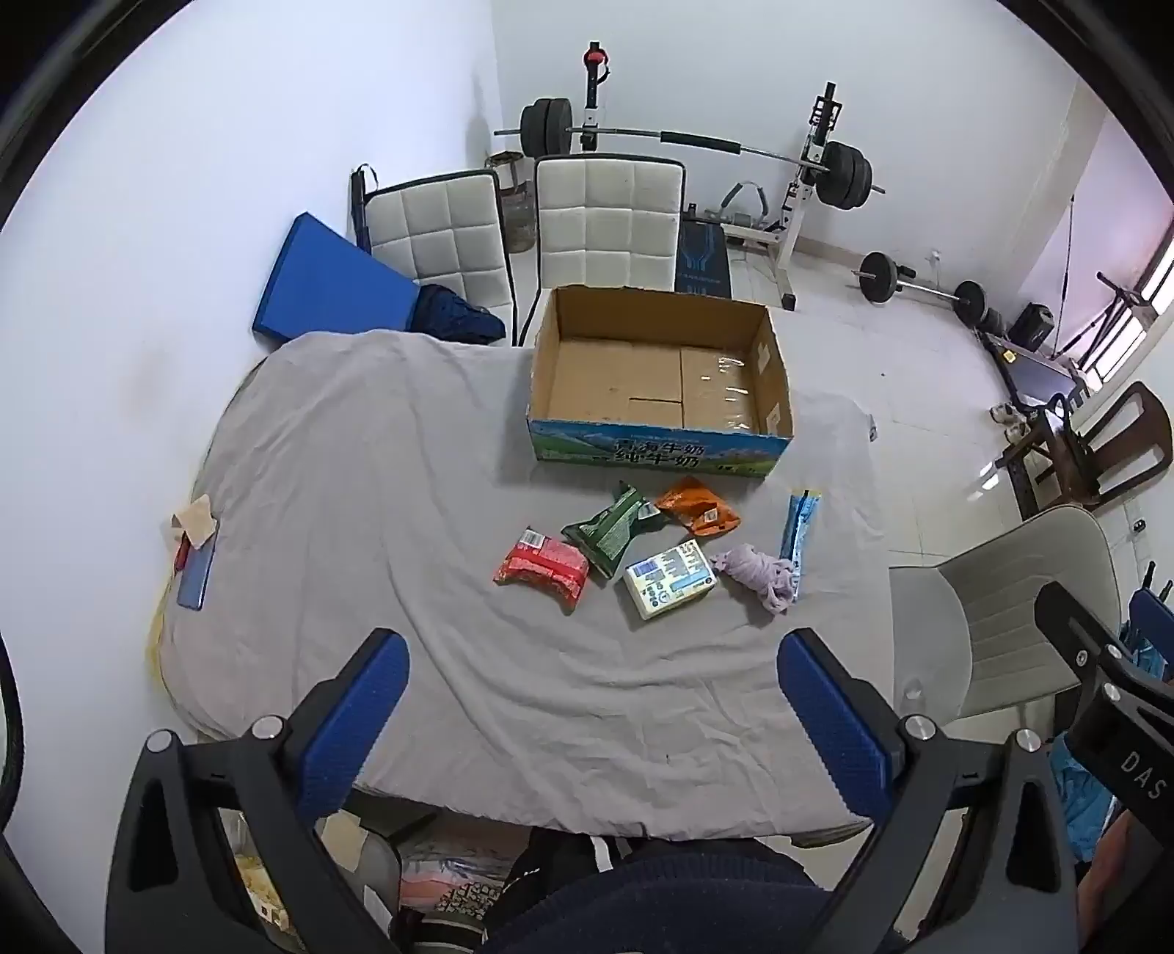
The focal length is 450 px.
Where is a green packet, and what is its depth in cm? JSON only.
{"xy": [613, 528], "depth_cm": 46.6}
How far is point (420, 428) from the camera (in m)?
0.53
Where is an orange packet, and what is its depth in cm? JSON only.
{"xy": [698, 505], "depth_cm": 48.1}
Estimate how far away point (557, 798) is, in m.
0.35
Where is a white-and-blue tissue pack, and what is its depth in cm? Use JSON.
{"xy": [670, 578], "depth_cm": 43.8}
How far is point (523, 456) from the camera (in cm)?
51.7
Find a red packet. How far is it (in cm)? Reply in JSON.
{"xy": [544, 566], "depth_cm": 44.9}
